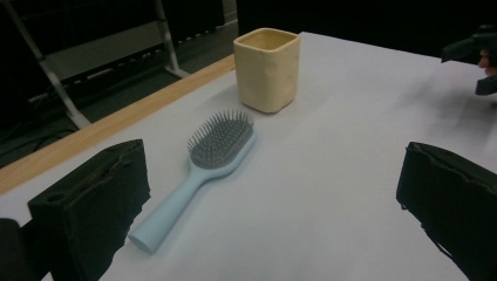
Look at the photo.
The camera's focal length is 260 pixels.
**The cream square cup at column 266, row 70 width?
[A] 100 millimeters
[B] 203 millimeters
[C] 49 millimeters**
A

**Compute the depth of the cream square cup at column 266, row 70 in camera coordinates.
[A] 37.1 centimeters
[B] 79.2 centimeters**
A

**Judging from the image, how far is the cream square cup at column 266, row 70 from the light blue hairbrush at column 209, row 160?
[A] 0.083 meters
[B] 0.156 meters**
B

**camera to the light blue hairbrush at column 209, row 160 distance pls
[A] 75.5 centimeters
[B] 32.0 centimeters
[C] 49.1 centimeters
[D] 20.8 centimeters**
B

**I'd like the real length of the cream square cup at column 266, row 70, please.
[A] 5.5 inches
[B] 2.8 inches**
A

